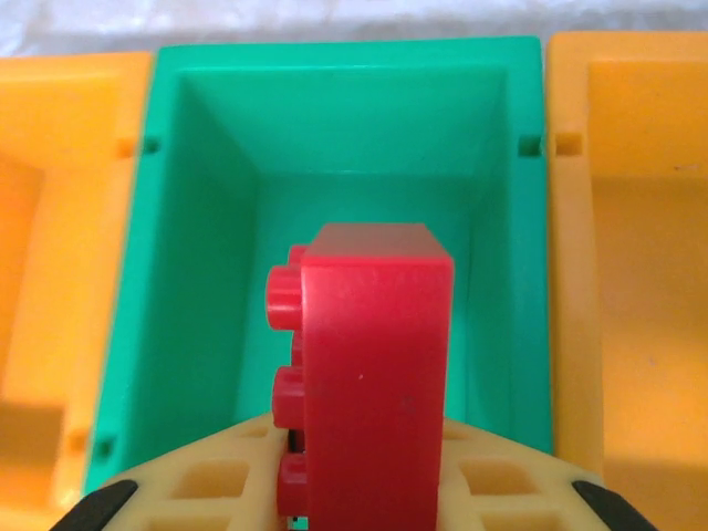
Q: I'd like the distance from the camera to the red lego at x=374, y=376. Use inches. Format: JSON
A: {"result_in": 2.2}
Q: Find the depth of the green bin at x=332, y=133. Use inches. Format: JSON
A: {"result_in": 7.0}
Q: Depth to pixel x=284, y=131, please. Use inches. Format: JSON
A: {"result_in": 7.0}
Q: Camera-to-pixel x=501, y=225 range, in inches? Format: JSON
A: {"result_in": 5.5}
Q: How much further away from here is pixel x=501, y=138 than pixel x=465, y=426, in inches? Format: JSON
A: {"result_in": 2.5}
Q: how far away is pixel x=465, y=426 from pixel x=284, y=131
Use inches. Format: JSON
A: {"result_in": 5.5}
